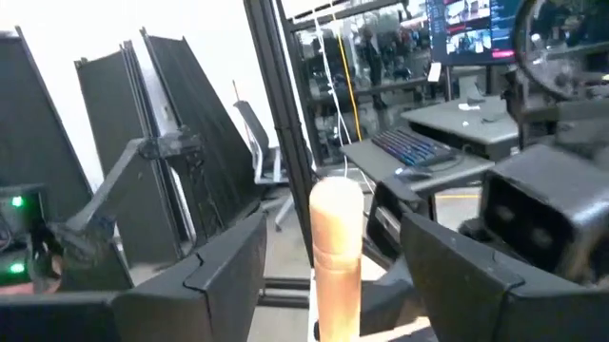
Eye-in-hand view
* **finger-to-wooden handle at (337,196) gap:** 1.5 cm
